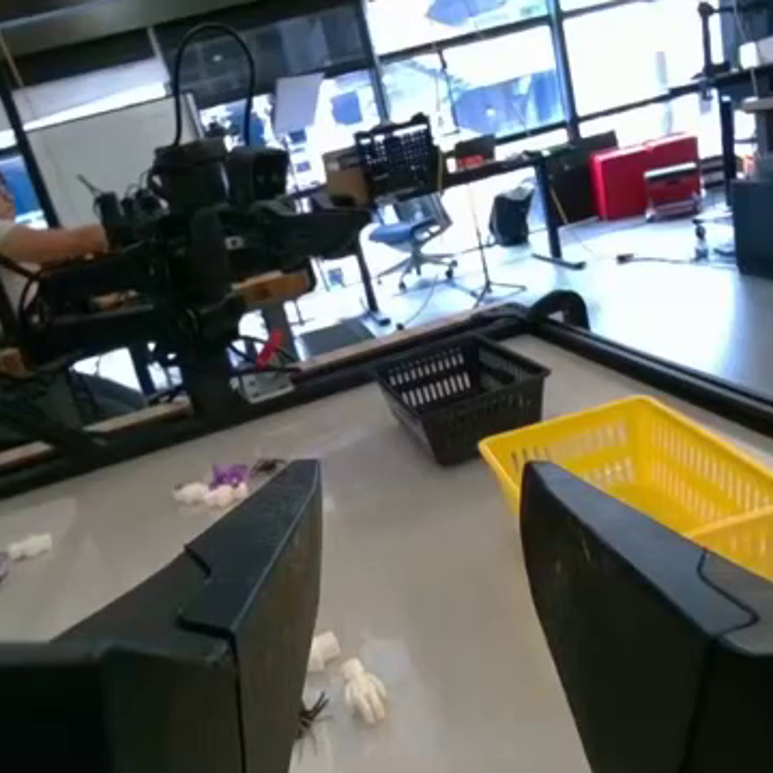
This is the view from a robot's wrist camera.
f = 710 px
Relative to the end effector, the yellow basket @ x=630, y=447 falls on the right.
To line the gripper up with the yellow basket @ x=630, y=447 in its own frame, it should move 14.8 cm to the right and 13.5 cm down.
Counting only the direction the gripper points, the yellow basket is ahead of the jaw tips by 30.2 cm.
